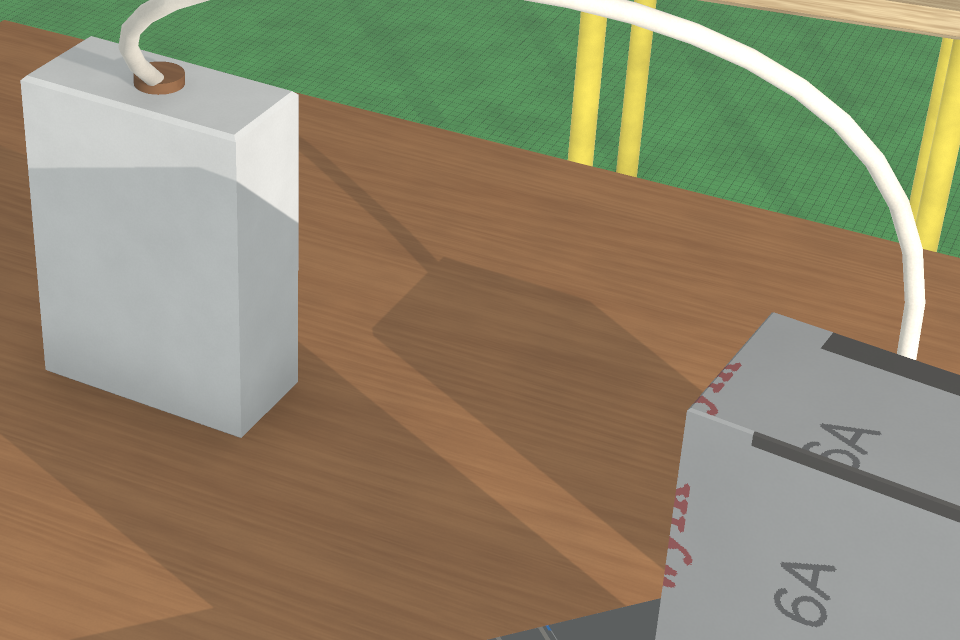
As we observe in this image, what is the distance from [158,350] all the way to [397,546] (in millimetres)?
145

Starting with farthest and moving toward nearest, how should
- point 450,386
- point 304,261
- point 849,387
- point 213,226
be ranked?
1. point 304,261
2. point 450,386
3. point 213,226
4. point 849,387

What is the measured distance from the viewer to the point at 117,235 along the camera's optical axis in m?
0.828

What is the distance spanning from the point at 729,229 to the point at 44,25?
1979mm

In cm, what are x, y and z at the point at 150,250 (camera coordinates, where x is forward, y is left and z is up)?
(82.4, 14.2, 3.0)

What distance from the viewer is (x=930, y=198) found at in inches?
78.84

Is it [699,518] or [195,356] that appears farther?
[195,356]

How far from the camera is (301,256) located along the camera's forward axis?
0.991 metres

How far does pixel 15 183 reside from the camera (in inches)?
40.88

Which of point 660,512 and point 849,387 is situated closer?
point 849,387

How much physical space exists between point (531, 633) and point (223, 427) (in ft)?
0.702

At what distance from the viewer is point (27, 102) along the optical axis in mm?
814

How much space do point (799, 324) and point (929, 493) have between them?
81mm

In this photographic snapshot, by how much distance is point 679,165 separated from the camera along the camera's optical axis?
8.395 ft

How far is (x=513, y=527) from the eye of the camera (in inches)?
32.13

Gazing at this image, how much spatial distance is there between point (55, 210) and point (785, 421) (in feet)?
1.391

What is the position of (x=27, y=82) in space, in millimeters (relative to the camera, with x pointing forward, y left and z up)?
(808, 191, 100)

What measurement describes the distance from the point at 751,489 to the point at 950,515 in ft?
0.183

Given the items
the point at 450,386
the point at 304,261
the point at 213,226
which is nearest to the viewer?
the point at 213,226

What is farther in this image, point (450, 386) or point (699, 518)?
point (450, 386)

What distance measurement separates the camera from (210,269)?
81.4 cm

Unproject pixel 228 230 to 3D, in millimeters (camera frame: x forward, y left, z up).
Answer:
(799, 105, 37)

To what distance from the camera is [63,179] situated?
32.54 inches
